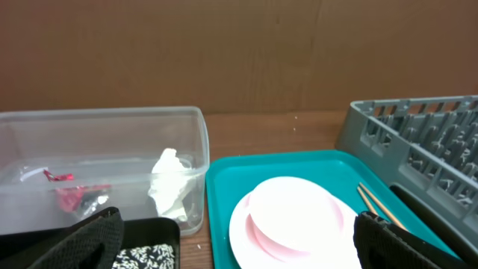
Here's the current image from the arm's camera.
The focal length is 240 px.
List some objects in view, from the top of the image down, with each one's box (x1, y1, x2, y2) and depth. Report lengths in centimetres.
- gray plastic basket: [336, 96, 478, 264], 51.8 cm
- clear plastic bin: [0, 107, 209, 235], 41.4 cm
- crumpled white tissue: [148, 148, 193, 221], 28.4 cm
- teal tray: [206, 150, 455, 269], 42.3 cm
- red plastic wrapper: [43, 170, 111, 218], 26.7 cm
- white plate: [249, 176, 342, 253], 33.8 cm
- white plate: [229, 194, 361, 269], 29.2 cm
- pink bowl: [246, 195, 344, 262], 27.2 cm
- black tray: [0, 217, 180, 268], 29.3 cm

